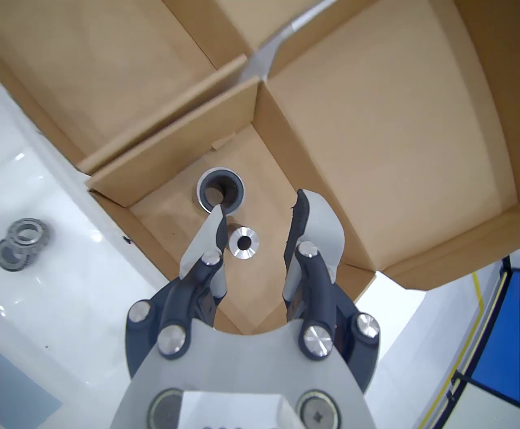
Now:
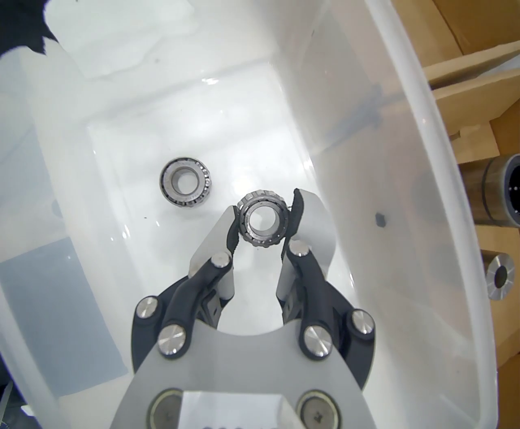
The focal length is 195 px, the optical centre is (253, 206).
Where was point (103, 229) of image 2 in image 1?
out of view
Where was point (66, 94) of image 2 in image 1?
out of view
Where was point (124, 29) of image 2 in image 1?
out of view
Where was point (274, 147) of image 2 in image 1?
[70, 198]
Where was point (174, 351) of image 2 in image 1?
on the gripper
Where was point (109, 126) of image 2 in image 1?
out of view
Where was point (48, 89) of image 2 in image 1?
out of view
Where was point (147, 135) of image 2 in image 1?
out of view
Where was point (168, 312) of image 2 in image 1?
on the gripper
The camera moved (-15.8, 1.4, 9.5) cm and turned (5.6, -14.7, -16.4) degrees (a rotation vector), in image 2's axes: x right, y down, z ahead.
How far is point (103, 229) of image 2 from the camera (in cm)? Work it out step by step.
Same point in image 1: out of view, so can't triangulate
Estimated depth ≈ 15.5 cm
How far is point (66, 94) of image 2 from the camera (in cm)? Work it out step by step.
Same point in image 1: out of view, so can't triangulate
Estimated depth ≈ 12.4 cm
